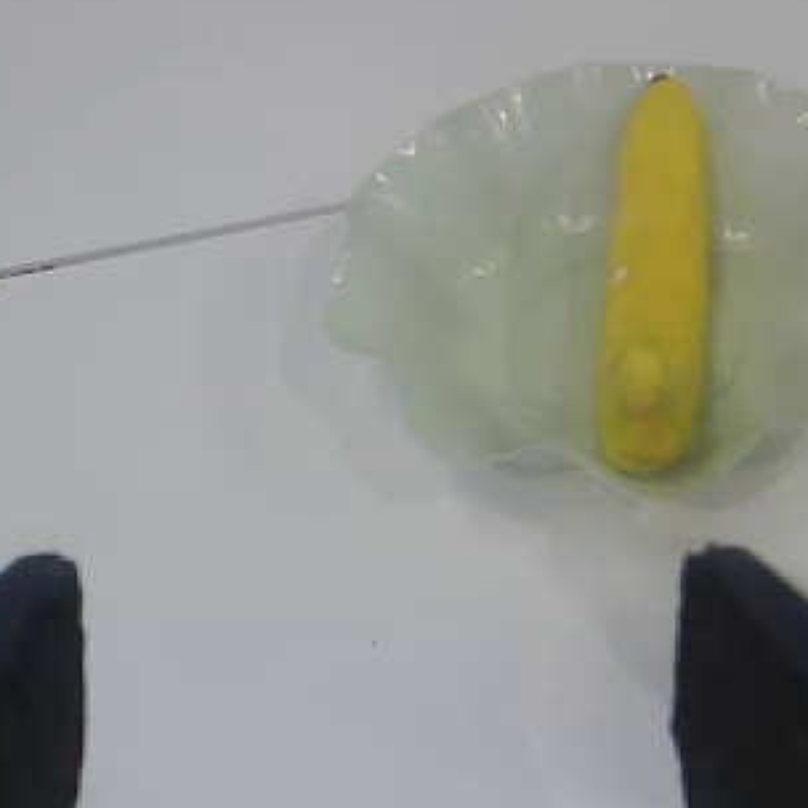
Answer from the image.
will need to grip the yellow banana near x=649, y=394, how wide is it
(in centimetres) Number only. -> 3.5
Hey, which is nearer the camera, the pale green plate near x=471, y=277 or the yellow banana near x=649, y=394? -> yellow banana
